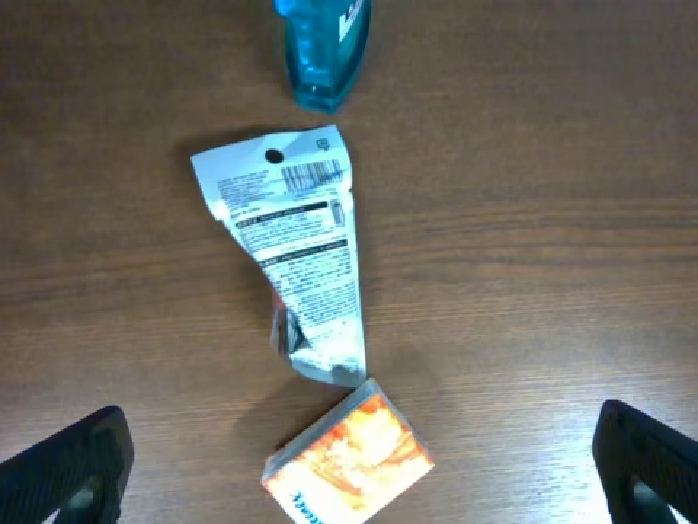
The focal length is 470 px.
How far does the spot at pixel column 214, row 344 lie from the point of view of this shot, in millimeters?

Around 261 millimeters.

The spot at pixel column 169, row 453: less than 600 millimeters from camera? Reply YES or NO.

YES

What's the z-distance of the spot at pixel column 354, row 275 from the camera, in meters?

Approximately 0.251 meters.

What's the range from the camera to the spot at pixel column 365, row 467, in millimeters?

Maybe 233 millimeters.

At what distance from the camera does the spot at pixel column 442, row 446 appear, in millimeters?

Maybe 266 millimeters.

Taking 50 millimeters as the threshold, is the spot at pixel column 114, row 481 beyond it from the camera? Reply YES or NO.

YES

